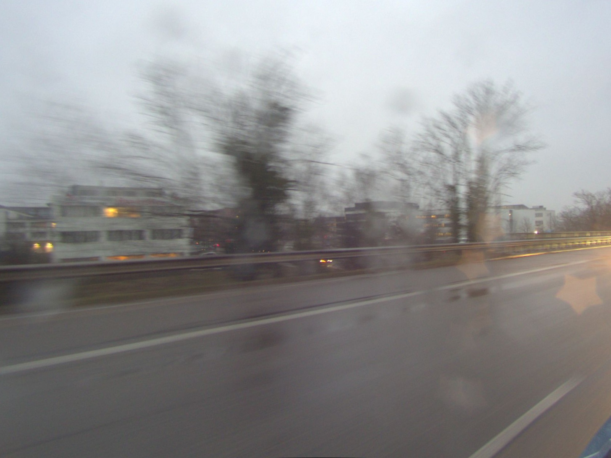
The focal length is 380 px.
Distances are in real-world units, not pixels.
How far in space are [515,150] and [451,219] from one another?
609cm

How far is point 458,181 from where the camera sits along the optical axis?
25.7 meters

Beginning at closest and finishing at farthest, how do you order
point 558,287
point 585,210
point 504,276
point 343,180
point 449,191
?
1. point 558,287
2. point 504,276
3. point 449,191
4. point 343,180
5. point 585,210

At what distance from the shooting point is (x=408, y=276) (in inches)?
440

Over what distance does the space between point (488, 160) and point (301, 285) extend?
20.6 m

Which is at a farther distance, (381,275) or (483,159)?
(483,159)

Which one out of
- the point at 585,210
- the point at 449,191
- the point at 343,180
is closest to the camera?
the point at 449,191

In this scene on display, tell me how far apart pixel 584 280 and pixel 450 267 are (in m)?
4.19

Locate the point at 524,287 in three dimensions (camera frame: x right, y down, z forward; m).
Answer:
(5.23, 1.35, 8.84)

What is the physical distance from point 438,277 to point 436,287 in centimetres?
188

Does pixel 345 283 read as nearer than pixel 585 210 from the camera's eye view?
Yes

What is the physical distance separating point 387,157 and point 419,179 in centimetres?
460

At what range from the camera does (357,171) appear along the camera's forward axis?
26042 mm

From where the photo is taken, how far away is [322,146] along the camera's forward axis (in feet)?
55.3

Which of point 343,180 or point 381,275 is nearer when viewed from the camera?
point 381,275

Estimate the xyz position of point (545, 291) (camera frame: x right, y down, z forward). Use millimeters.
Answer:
(5454, 1379, 8415)

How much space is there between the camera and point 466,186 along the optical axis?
24.8 meters

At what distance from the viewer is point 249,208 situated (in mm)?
16787

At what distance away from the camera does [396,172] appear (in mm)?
24712

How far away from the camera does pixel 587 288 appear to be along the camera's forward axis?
8.57 metres

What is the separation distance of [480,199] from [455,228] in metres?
2.59

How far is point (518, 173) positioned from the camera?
2405 centimetres

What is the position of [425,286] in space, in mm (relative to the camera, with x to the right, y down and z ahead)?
(2980, 1383, 9313)
